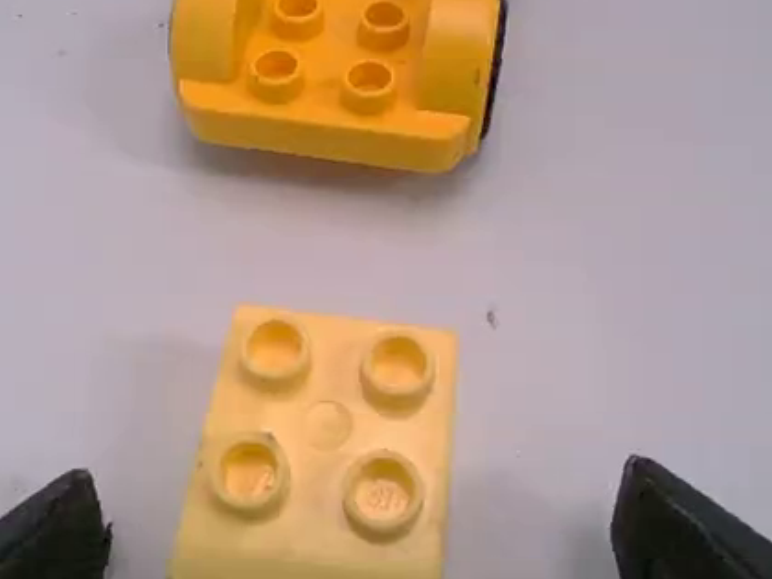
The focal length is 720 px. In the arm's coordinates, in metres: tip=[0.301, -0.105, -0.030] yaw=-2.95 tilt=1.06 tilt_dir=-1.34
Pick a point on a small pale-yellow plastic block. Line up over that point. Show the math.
Small pale-yellow plastic block: at (307, 530)
Where the gripper would land: (357, 502)
Offset right in the picture ≈ -0.005 m
Offset up in the picture ≈ -0.006 m
Picture right, in the arm's axes = (cos(yaw), sin(yaw)) = (cos(-2.95), sin(-2.95)) = (-0.982, -0.190)
Picture up, in the arm's axes = (-sin(yaw), cos(yaw)) = (0.190, -0.982)
Move = offset right × picture right + offset up × picture up = -0.005 × (-0.982, -0.190) + (-0.006) × (0.190, -0.982) = (0.004, 0.007) m
New position = tip + move = (0.301, -0.105) + (0.004, 0.007) = (0.305, -0.098) m
Distance to move = √(0.004² + 0.007²) = 0.008 m
Lined up already (within 0.02 m)? 0.008 < 0.02, so yes
